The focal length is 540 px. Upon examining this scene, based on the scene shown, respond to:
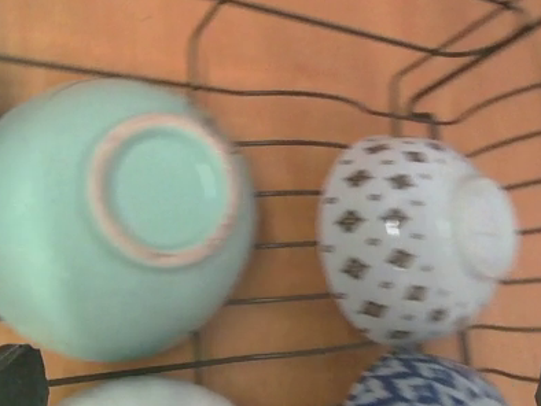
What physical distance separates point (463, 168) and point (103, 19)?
0.197 m

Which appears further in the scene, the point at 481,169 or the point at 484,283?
the point at 481,169

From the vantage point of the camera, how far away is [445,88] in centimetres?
39.8

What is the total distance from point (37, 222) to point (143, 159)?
3.9 cm

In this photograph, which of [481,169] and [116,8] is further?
[481,169]

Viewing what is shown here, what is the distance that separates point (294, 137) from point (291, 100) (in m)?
0.023

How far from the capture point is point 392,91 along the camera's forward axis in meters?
0.369

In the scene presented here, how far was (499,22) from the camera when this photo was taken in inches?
17.80

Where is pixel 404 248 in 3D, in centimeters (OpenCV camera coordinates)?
(6.0, 2.1, 24.2)

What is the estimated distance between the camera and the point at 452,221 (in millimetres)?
245

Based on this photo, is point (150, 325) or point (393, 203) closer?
point (150, 325)

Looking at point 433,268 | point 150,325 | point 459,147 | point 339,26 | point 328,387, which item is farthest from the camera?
point 459,147

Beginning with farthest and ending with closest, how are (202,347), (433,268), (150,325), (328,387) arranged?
(328,387), (202,347), (433,268), (150,325)

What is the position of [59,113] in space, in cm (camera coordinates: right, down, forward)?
(-6.9, -2.9, 17.7)

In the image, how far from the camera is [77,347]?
19.8cm

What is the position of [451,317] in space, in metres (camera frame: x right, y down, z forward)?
(0.086, 0.055, 0.256)

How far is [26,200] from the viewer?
0.164 metres

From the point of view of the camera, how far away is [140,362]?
251 mm

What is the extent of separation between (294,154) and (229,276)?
12.0 centimetres

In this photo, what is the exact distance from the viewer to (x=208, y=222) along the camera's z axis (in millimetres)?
188

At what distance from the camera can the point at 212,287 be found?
21.0 cm

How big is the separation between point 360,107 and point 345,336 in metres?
0.145
